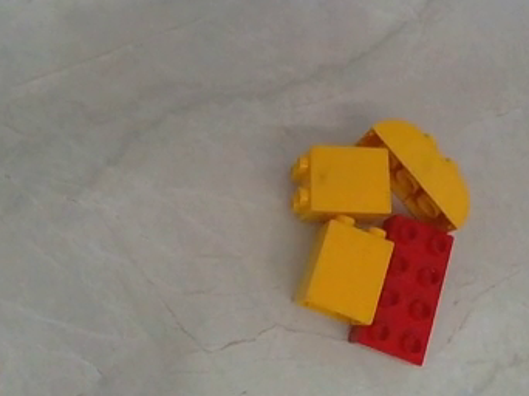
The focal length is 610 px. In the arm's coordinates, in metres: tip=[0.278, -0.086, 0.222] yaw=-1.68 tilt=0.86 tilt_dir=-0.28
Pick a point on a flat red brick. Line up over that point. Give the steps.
Flat red brick: pixel (405, 291)
Where the gripper would land: (205, 361)
Error right in the picture ≈ 0.090 m
Error up in the picture ≈ 0.030 m
Picture right, in the arm's axes = (cos(yaw), sin(yaw)) = (cos(-1.68), sin(-1.68)) = (-0.109, -0.994)
Picture up, in the arm's axes = (-sin(yaw), cos(yaw)) = (0.994, -0.109)
Move = error right × picture right + error up × picture up = 0.090 × (-0.109, -0.994) + 0.030 × (0.994, -0.109) = (0.020, -0.093) m
Goal = tip + move = (0.278, -0.086) + (0.020, -0.093) = (0.298, -0.179) m
Distance to move = √(0.020² + (-0.093)²) = 0.095 m
Already lined up (within 0.02 m)? 0.095 ≥ 0.02, so no
